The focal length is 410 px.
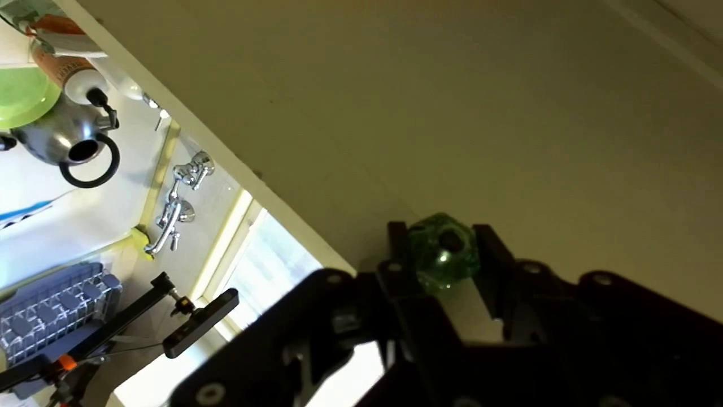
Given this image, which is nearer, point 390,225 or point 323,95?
point 390,225

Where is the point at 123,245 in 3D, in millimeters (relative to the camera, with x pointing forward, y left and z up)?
(1350, 788, -131)

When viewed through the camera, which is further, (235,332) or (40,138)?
(235,332)

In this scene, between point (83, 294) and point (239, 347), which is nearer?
point (239, 347)

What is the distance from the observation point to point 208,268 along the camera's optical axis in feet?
3.94

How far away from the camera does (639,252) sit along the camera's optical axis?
204mm

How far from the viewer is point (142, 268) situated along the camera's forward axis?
134.2 centimetres

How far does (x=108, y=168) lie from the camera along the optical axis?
1000mm

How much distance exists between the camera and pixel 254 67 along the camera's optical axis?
8.22 inches

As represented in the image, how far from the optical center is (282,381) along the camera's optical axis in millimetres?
84

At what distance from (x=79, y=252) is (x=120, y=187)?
0.23 metres

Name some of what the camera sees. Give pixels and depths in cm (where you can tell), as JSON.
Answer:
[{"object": "faucet", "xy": [175, 212], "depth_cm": 117.0}, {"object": "faceted green glass knob", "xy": [443, 265]}]

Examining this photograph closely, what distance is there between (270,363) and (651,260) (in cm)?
19.7

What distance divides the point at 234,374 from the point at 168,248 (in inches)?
51.28

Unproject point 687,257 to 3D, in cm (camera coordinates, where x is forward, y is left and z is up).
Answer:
(20.5, -15.9, -2.6)

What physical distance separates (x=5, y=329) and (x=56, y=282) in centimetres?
16.9

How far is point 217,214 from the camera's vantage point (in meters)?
1.09

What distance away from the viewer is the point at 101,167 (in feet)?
3.52
